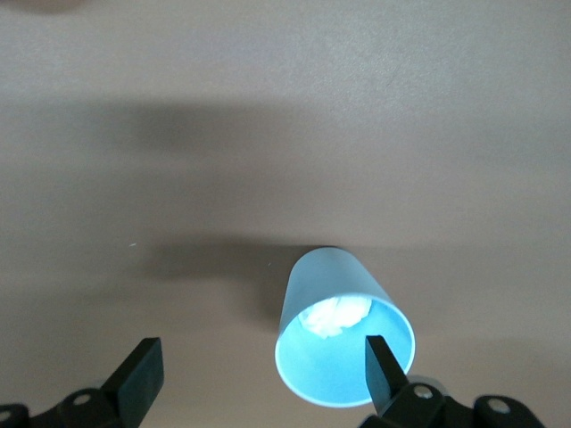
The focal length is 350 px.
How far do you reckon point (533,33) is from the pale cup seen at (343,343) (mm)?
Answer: Approximately 229 mm
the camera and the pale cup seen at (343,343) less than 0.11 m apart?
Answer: No
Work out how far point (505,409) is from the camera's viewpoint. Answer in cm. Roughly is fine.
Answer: Approximately 9 cm
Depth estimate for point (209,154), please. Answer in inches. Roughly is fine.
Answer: Approximately 9 in
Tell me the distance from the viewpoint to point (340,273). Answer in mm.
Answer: Approximately 208 mm
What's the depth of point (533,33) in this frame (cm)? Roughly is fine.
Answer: Approximately 21 cm
